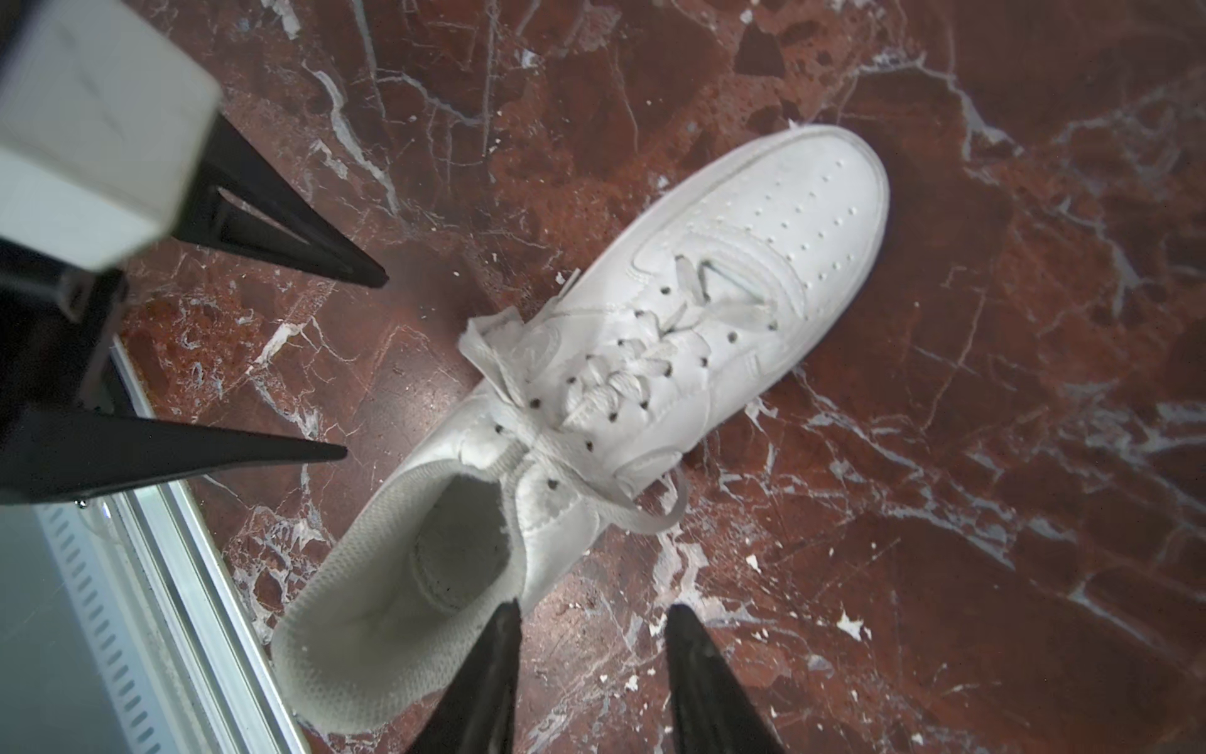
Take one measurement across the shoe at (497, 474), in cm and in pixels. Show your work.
Physical span ≈ 27.0 cm
Edges: (276, 629), (887, 202)
Apparent span = √((887 - 276)² + (629 - 202)²) = 745 px
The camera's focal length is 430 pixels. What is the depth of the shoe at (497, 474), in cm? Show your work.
Depth = focal length · physical span / apparent span = 430 · 27.0 / 745 = 15.6 cm
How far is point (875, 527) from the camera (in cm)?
20.1
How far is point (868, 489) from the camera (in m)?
0.20
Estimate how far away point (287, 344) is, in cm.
28.1
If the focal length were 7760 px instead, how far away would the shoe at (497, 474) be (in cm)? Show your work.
Depth = focal length · physical span / apparent span = 7760 · 27.0 / 745 = 281.2 cm
